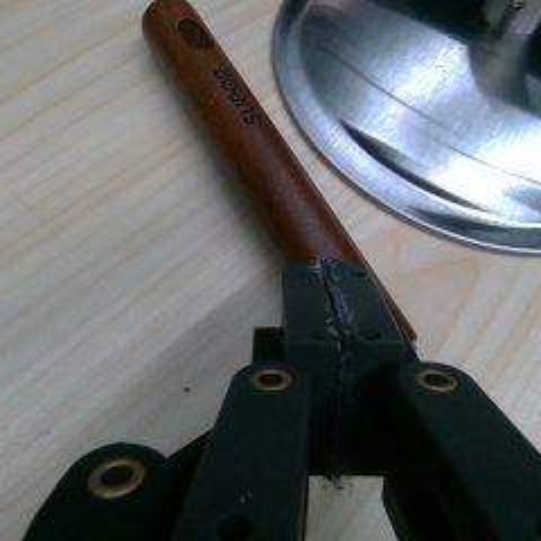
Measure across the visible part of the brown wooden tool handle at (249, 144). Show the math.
Physical size ≈ 1.5 cm
Edge pixels: (223, 162), (274, 129)
Size in the image = √((274 - 223)² + (162 - 129)²) = 61 px
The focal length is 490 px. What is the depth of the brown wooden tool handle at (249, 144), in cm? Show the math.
Distance = focal length · physical size / size in the image = 490 · 1.5 / 61 = 12.0 cm
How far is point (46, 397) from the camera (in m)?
0.113
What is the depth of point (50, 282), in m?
0.125
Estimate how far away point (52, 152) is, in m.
0.142
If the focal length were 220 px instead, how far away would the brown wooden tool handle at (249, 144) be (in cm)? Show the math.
Distance = focal length · physical size / size in the image = 220 · 1.5 / 61 = 5.4 cm
